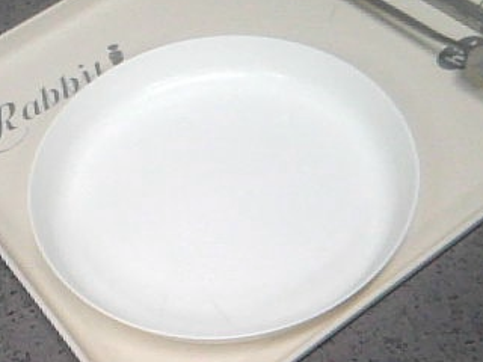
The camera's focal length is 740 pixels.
(1) Let's figure out how wide the plate is. Answer in cm. Number only.
Solution: 18.1
(2) I want to know how far the plate is from the camera. Answer in cm. Number only.
Solution: 36.4
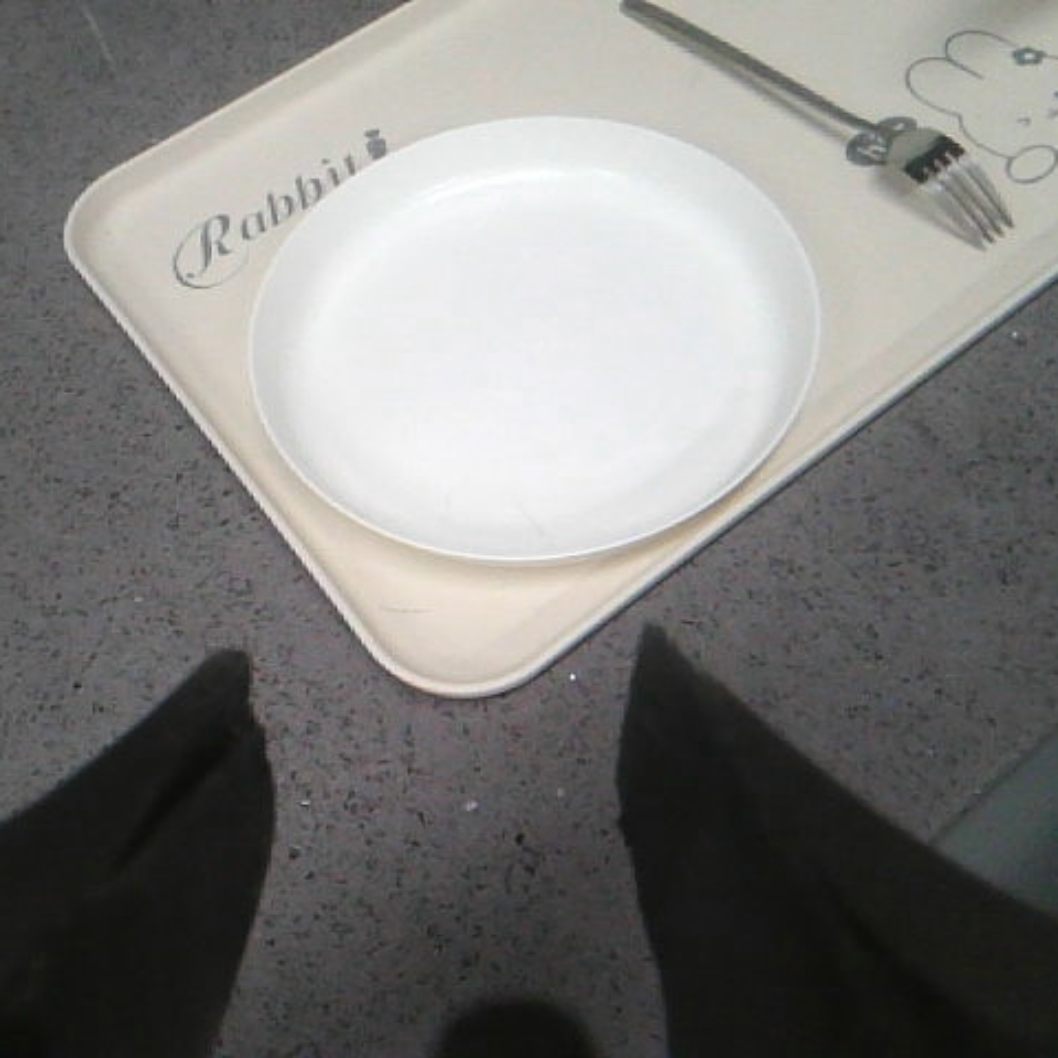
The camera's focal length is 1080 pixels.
(3) I want to know how far the plate is from the camera. Answer in cm. Number only.
Solution: 36.5
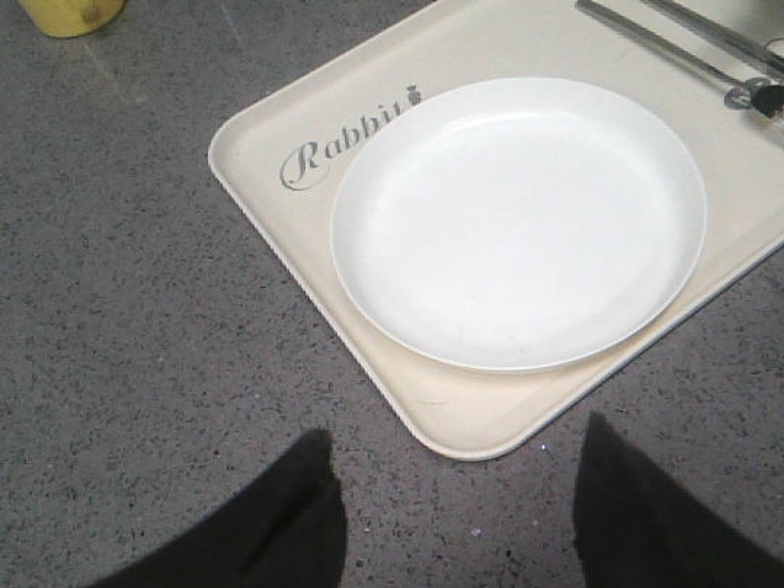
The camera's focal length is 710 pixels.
(4) I want to know how far the fork is from the camera. Answer in cm. Number only.
Solution: 37.2
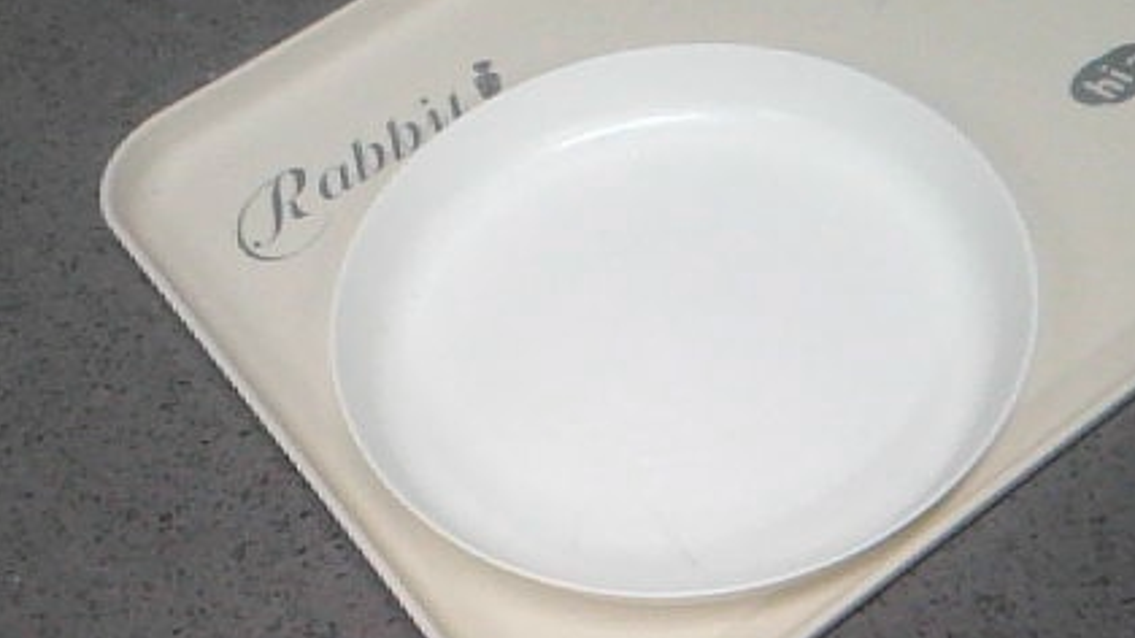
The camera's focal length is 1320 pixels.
(5) I want to know how far the plate is from the camera. Answer in cm. Number only.
Solution: 36.1
